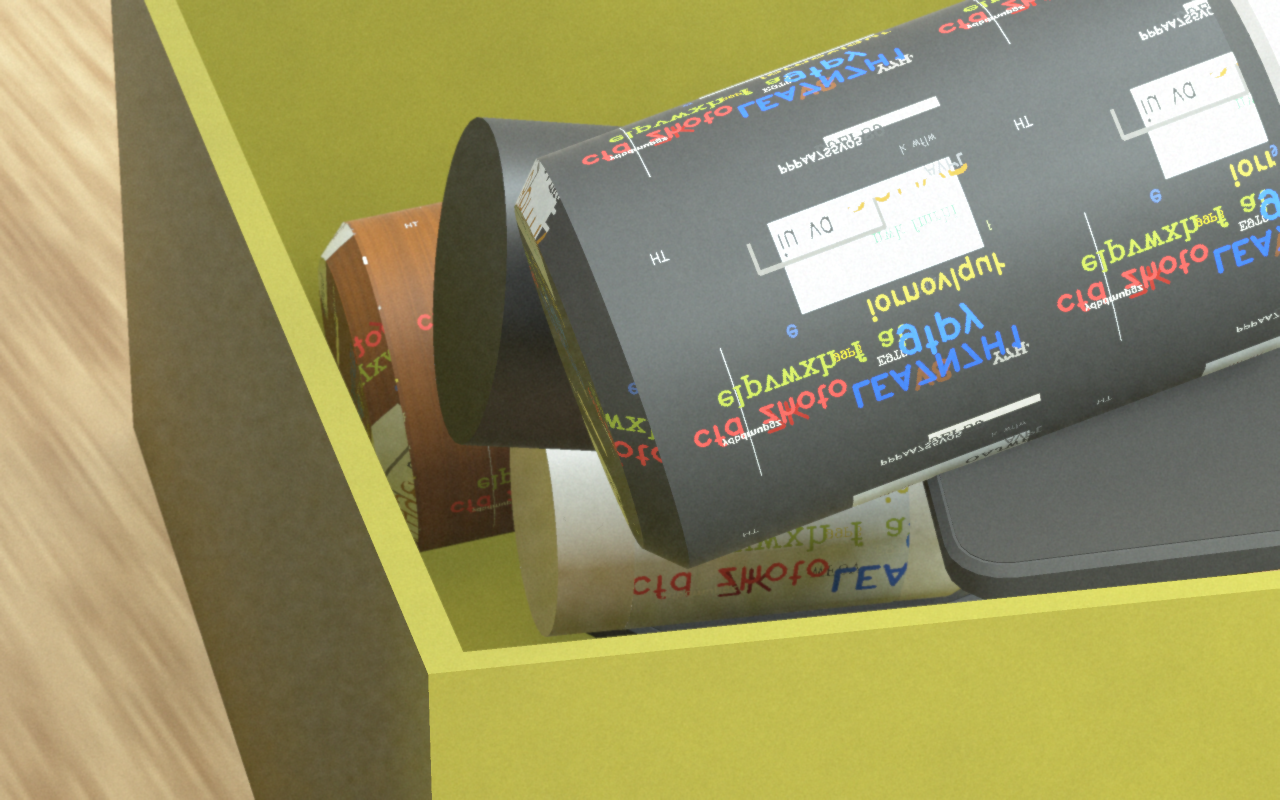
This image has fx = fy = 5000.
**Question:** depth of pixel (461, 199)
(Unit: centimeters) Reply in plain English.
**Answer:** That's 92.2 centimetres.

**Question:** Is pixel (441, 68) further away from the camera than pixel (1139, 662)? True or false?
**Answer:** True

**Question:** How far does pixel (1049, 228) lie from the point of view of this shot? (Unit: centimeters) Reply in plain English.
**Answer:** It's 81.7 centimetres away.

